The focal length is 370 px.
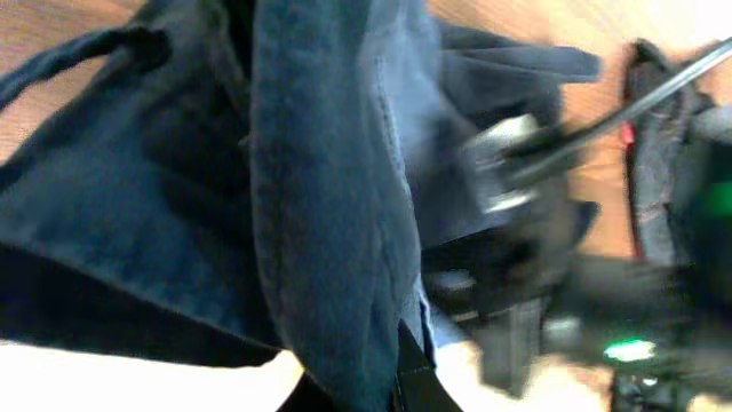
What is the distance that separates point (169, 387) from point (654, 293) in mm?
252

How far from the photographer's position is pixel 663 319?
15.1cm

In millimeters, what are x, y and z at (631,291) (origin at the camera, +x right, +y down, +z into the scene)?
(116, 37, 160)

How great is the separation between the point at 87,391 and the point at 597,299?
0.840 feet

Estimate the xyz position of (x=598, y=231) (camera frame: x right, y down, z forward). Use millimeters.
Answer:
(304, 33, 484)

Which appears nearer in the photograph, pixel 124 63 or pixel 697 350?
pixel 697 350

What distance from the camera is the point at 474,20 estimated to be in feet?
1.129

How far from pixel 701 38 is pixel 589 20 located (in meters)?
0.400

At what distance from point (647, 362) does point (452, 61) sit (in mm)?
261

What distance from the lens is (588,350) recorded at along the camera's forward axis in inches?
6.50

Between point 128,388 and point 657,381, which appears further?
point 128,388

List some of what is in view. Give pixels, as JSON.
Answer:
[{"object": "blue fabric", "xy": [332, 206]}]

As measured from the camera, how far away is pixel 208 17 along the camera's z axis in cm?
21.3

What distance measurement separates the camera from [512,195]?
0.551 ft

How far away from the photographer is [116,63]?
0.633ft

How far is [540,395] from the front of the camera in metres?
0.420

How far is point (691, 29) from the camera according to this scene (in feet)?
2.100

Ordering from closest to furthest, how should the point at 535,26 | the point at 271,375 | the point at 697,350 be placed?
the point at 697,350 < the point at 271,375 < the point at 535,26
